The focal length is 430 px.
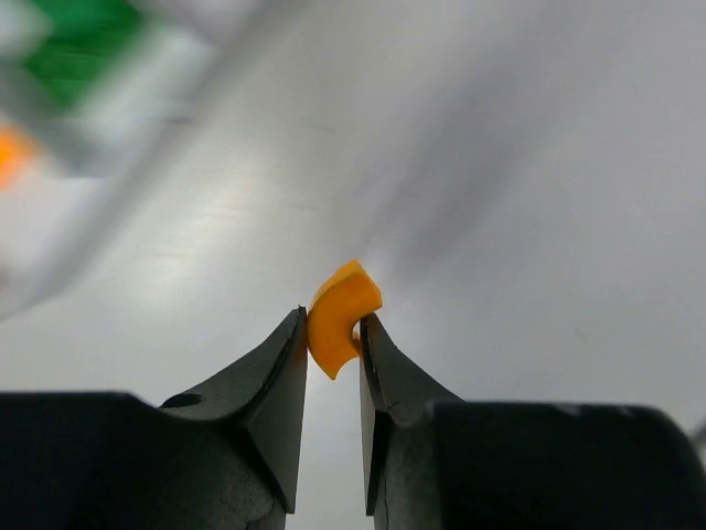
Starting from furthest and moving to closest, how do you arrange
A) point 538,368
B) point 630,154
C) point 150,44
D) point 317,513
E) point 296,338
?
1. point 538,368
2. point 630,154
3. point 150,44
4. point 296,338
5. point 317,513

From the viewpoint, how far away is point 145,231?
23.4cm

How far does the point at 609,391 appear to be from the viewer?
0.885 ft

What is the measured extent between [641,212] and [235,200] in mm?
228

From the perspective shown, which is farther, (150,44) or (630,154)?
(630,154)

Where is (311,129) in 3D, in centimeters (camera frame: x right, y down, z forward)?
(-2.1, -7.2, 22.5)

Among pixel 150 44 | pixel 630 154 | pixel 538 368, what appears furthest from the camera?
pixel 538 368

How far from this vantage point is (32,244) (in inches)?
9.07

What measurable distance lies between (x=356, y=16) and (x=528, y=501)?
0.232 meters

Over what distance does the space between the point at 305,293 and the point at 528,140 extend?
0.485 ft

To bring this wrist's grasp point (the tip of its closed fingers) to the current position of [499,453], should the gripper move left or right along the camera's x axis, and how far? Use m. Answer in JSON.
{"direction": "right", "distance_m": 0.017}

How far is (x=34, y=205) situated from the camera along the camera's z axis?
22.6cm

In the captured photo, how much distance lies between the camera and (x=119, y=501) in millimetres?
31

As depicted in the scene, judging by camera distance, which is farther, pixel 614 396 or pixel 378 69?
pixel 614 396

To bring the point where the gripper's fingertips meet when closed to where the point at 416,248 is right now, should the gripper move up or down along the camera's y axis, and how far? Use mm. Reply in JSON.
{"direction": "up", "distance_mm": 28}

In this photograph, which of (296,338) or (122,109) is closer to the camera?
(296,338)

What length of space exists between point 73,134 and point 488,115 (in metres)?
0.213

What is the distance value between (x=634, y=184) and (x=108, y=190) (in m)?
0.287

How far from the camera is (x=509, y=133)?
0.230m

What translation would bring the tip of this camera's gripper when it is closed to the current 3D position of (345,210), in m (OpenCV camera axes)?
(0.003, -0.049, 0.086)

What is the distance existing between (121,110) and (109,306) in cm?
10.7

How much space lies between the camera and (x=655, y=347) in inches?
10.38

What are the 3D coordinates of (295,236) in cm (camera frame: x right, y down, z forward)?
(-3.1, -1.7, 23.8)

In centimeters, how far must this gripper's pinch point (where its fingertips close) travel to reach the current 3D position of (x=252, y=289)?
10.7

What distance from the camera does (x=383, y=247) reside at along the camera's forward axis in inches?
9.51

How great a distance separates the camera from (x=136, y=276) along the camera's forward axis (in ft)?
0.784

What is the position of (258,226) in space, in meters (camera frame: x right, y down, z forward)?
(-0.051, -0.022, 0.236)
